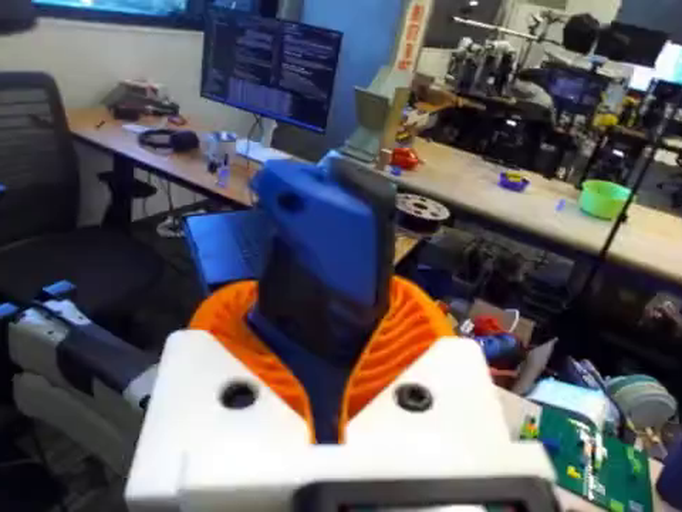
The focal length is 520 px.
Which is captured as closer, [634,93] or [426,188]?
[426,188]

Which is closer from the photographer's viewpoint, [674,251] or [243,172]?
[243,172]

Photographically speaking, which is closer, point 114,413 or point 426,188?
point 114,413

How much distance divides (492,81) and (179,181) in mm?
3399

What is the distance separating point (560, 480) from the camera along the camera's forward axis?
0.743 metres

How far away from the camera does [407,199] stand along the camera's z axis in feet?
5.934

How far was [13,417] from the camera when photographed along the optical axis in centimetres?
169.5

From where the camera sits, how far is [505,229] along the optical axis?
2103 mm

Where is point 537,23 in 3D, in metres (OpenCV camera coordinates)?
(2.136, -2.539, 5.761)

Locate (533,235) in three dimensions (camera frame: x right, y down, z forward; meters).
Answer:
(0.745, -0.081, 2.069)

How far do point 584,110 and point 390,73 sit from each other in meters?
3.088

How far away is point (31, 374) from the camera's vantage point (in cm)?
51.2

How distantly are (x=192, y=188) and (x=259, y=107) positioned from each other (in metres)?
0.501

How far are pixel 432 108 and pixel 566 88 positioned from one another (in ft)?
4.763

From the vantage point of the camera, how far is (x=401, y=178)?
89.14 inches

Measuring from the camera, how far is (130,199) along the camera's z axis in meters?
1.988

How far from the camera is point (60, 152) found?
1857 millimetres
